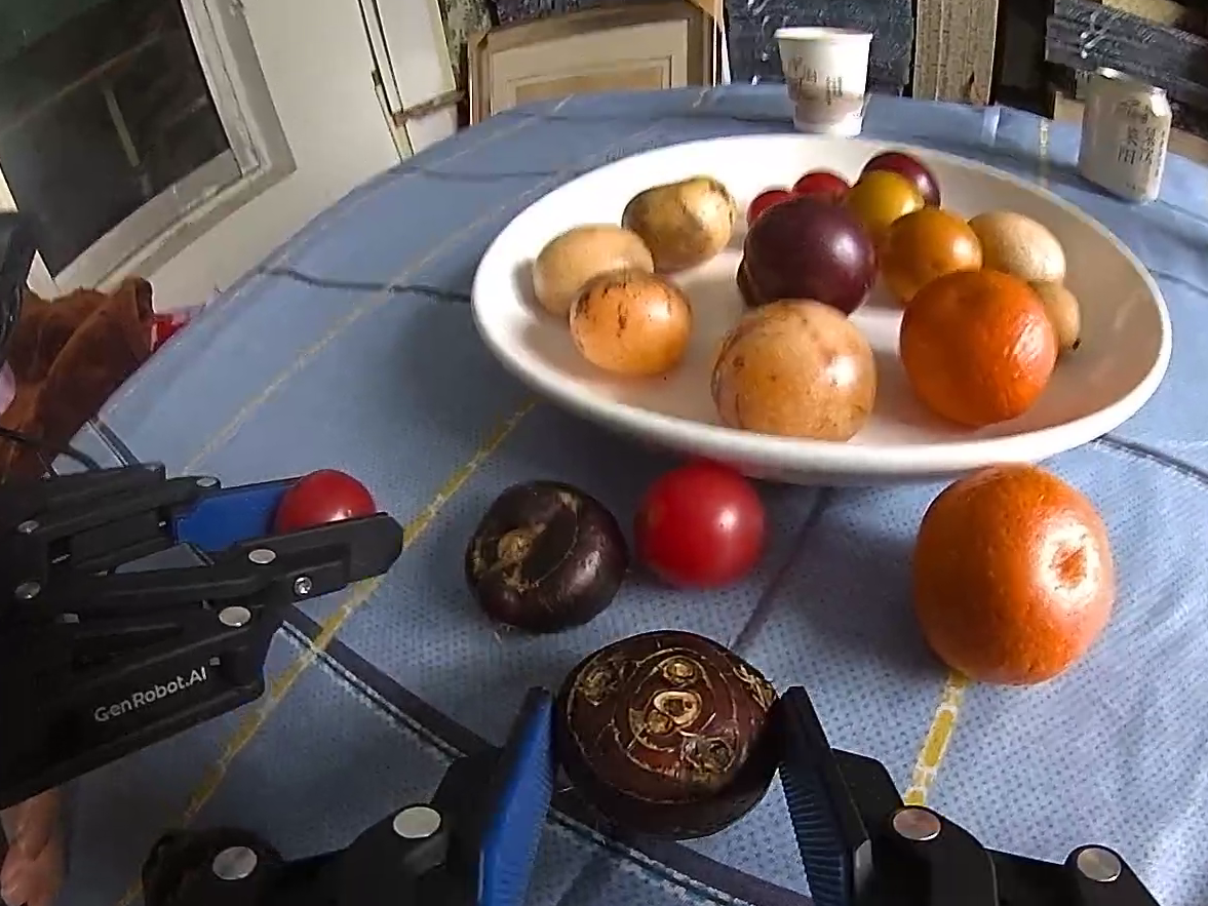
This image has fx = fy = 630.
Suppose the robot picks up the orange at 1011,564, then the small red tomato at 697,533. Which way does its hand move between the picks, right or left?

left

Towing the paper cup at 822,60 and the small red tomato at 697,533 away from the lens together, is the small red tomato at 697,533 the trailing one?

yes

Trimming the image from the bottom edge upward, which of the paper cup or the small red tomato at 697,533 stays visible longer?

the paper cup

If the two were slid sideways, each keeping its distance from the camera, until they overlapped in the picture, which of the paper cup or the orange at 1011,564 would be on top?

the orange

